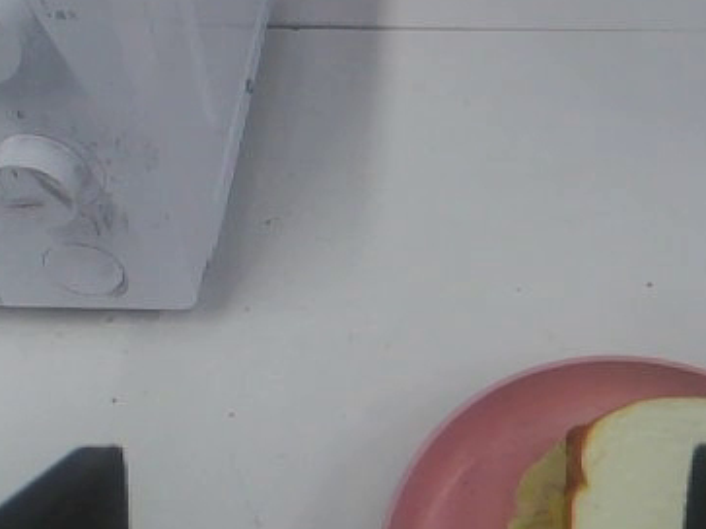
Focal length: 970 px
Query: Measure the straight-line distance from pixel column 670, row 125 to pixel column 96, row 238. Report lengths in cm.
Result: 32.9 cm
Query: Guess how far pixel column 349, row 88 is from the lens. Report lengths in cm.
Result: 59.1 cm
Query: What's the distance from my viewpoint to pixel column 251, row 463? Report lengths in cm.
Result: 42.9 cm
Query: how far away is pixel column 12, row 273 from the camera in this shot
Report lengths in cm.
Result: 45.3 cm
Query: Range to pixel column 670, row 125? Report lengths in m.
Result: 0.557 m
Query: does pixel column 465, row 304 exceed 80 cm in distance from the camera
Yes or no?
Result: no
